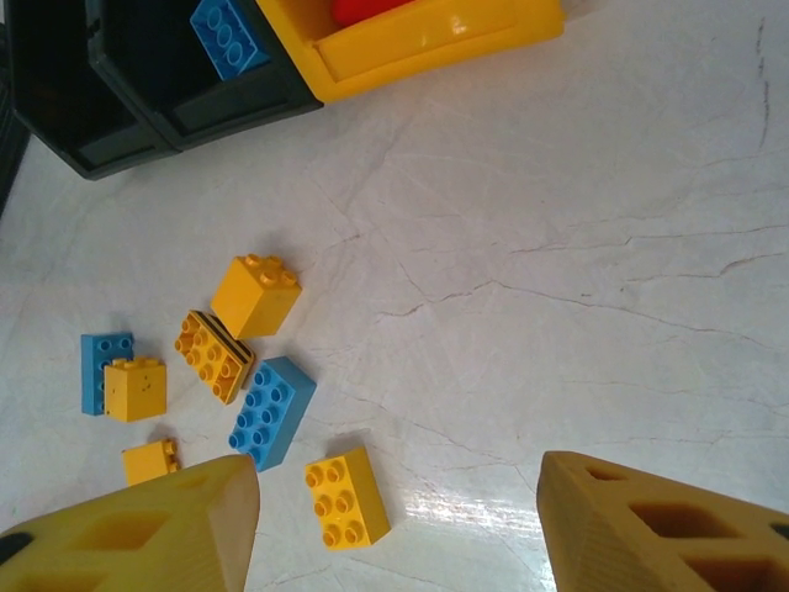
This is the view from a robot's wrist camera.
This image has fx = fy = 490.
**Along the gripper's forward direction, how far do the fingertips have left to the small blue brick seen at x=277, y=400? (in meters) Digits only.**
0.153

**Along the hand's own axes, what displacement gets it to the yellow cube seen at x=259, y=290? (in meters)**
left by 0.075, then down by 0.043, then forward by 0.176

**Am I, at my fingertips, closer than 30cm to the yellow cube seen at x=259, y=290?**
yep

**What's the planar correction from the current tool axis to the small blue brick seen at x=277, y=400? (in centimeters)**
left by 6.5, then down by 10.2

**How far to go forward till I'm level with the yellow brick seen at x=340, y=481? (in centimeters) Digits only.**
12.0

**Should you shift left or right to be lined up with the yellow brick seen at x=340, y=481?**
left

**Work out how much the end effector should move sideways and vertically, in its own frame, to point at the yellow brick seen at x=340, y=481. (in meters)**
left by 0.028, then down by 0.130

